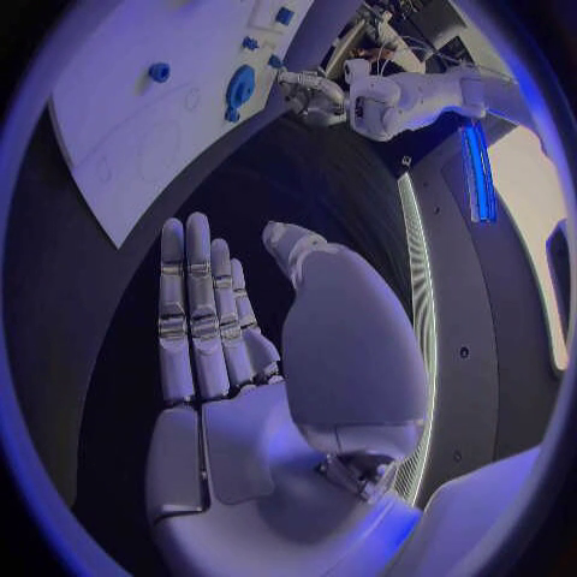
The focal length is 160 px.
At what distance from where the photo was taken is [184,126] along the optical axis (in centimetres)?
14.2

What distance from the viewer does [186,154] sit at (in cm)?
18.3

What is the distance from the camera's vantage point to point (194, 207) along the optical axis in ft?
0.96

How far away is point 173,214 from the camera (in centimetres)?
25.3

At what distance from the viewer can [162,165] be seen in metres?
0.15

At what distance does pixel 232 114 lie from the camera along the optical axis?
8.06 inches

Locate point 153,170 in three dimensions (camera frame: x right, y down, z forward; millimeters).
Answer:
(-157, -113, 136)

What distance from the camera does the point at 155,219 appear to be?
0.20 m

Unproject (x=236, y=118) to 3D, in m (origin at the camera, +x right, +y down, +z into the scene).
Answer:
(-0.083, -0.232, 0.213)

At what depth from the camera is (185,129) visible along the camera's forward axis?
0.15 m

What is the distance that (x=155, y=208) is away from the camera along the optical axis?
0.20 m
